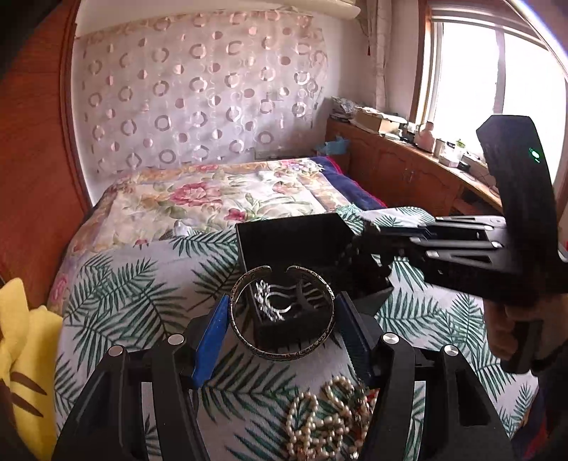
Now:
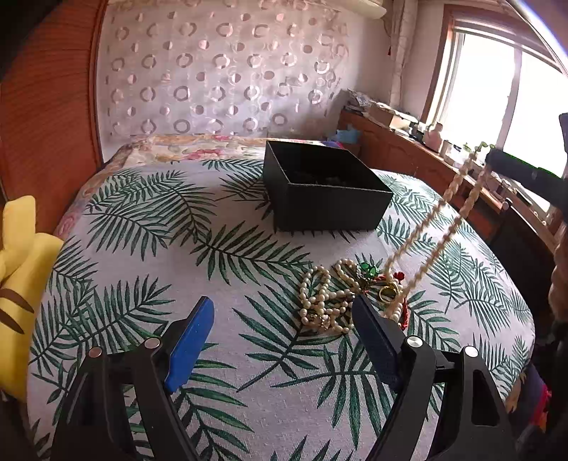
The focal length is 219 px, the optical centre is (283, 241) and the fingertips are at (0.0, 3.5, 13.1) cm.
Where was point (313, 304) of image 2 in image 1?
[300, 437]
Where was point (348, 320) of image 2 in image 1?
[336, 444]
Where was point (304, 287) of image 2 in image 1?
[290, 419]
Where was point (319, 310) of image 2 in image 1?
[306, 442]
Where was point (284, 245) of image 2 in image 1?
[268, 369]
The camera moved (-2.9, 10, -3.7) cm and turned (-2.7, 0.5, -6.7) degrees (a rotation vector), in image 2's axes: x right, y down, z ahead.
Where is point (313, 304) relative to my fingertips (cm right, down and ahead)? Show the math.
Same point in image 1: (300, 437)
Lens distortion: too large to triangulate
Depth ≈ 16.7 cm
Right of the camera ≈ 2.4 cm
Down from the camera ≈ 5.0 cm
From the fingertips = (right, down, depth) - fingertips = (2.4, 5.0, 16.7) - (0.0, 3.5, 13.1) = (2.4, 1.5, 3.6) cm
Between the fingers? no
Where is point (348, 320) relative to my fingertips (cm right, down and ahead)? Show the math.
Same point in image 1: (336, 444)
Lens distortion: too large to triangulate
Depth ≈ 16.2 cm
Right of the camera ≈ 5.2 cm
Down from the camera ≈ 6.4 cm
From the fingertips = (right, down, depth) - fingertips = (5.2, 6.4, 16.2) - (0.0, 3.5, 13.1) = (5.2, 2.9, 3.1) cm
Between the fingers? no
